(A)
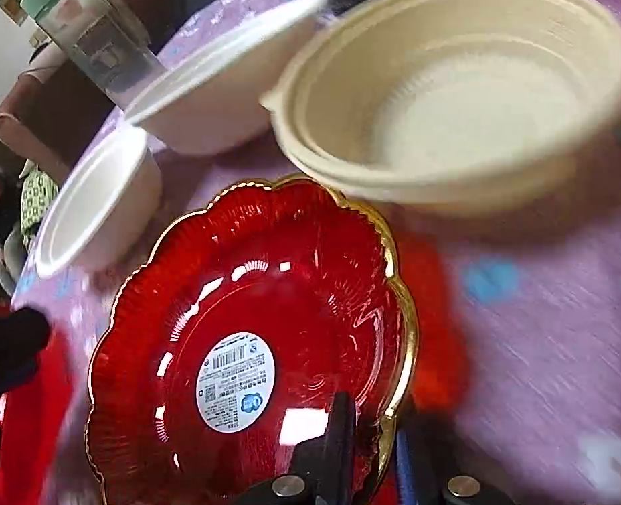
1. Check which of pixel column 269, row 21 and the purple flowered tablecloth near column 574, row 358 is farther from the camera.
pixel column 269, row 21
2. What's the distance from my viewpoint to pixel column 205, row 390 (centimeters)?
16.8
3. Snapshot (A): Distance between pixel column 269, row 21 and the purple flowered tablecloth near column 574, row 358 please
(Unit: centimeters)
28.2
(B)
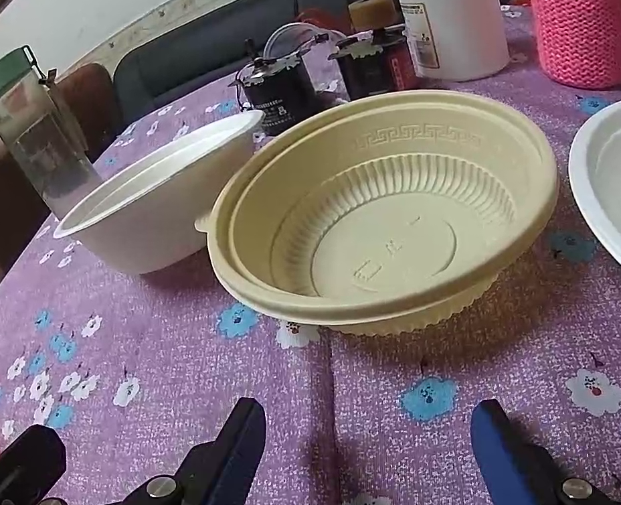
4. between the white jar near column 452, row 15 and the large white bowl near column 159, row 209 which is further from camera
white jar
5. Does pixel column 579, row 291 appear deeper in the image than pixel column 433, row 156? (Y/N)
N
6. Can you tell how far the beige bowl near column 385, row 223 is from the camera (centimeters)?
20.6
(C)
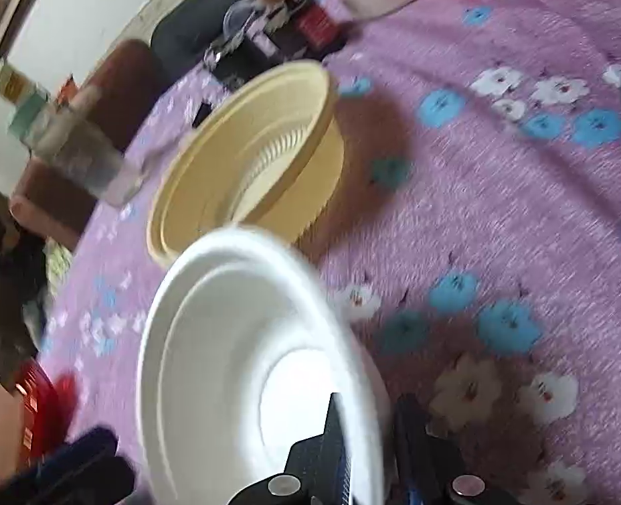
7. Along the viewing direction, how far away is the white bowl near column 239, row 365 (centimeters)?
16.4
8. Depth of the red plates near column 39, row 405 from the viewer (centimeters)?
30.6
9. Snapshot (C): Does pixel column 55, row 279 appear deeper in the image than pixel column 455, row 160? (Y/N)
Y
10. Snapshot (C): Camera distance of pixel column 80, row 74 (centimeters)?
191.9
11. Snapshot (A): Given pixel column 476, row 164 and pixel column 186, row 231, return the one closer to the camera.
pixel column 476, row 164
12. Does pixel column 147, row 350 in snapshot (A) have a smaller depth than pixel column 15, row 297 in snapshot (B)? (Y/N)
Y
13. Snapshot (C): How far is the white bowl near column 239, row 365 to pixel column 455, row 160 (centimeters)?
13.2
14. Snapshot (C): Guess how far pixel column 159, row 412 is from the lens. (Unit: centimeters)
15.9
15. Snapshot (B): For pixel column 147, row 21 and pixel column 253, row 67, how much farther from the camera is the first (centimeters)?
114.2
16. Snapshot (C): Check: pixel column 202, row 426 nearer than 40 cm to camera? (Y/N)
Y
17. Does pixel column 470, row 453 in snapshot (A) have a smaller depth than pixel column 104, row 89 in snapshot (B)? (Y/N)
Y
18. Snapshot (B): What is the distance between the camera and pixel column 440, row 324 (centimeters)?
15.3
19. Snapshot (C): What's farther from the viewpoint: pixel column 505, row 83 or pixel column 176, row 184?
pixel column 176, row 184
